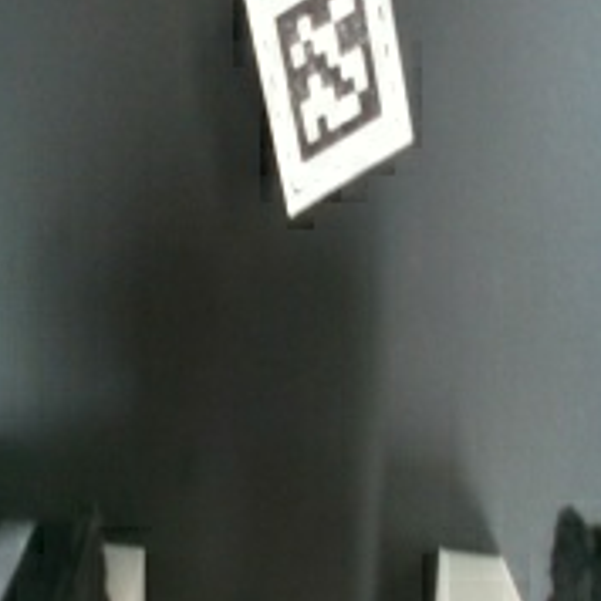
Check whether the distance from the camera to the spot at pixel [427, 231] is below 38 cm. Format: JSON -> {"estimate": true}
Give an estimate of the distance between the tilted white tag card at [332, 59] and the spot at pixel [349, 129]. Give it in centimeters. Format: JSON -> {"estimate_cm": 1.0}
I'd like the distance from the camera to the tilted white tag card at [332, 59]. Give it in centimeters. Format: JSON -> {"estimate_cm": 12.1}
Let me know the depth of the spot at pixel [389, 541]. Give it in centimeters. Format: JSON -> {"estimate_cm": 17.1}
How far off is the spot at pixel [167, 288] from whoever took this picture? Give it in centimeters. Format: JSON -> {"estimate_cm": 15.7}
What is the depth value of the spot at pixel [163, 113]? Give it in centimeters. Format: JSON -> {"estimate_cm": 15.0}
